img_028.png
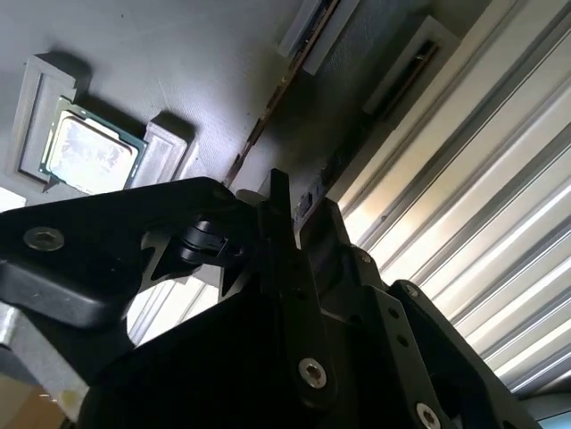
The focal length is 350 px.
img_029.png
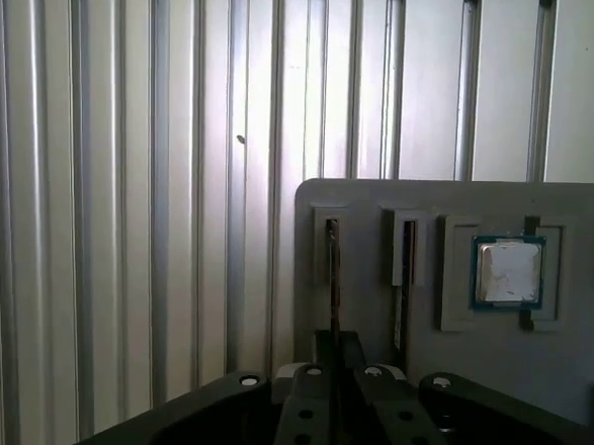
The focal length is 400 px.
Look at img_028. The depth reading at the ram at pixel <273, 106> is fifteen centimetres.
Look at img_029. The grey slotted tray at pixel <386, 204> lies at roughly twenty centimetres from the camera.
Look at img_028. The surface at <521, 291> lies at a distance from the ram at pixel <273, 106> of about eighteen centimetres.
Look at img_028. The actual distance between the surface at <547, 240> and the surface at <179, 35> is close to twenty-one centimetres.
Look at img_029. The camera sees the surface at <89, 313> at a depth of twenty-one centimetres.
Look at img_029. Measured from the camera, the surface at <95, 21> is twenty centimetres away.
